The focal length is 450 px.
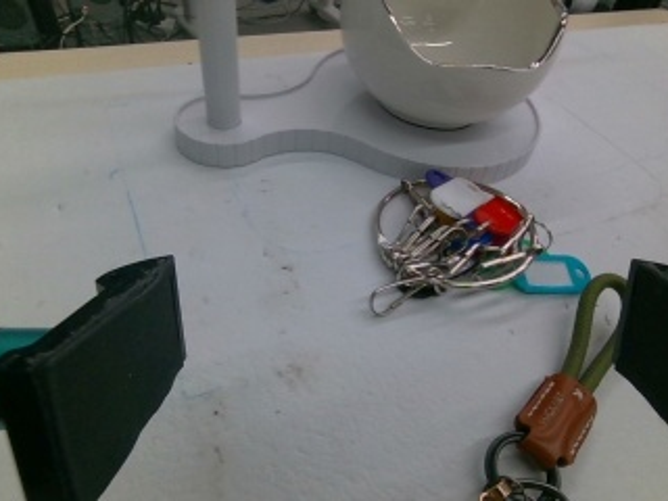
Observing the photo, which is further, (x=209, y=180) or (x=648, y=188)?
(x=648, y=188)

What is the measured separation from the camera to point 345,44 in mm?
282

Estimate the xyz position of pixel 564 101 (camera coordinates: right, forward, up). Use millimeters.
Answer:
(196, 374, 127)

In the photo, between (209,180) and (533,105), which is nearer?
(209,180)

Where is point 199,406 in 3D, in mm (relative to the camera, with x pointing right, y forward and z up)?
(-51, 174, -59)

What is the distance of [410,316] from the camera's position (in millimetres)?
212

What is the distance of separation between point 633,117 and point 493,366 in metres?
0.300

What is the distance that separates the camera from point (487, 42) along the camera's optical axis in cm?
30.9

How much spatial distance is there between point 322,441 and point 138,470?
0.064 m

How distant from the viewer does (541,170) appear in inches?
11.93

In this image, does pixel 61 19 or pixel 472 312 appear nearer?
pixel 472 312

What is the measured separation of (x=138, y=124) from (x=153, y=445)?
0.665ft

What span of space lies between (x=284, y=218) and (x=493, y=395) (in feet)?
0.445

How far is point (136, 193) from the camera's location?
247 millimetres

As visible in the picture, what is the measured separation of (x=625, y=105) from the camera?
38.4 centimetres

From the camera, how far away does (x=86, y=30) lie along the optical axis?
4.587 feet

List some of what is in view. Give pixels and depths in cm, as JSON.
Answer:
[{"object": "leather-tab keychain", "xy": [556, 410], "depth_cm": 17.3}]

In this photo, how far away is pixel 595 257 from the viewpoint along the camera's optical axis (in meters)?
0.252
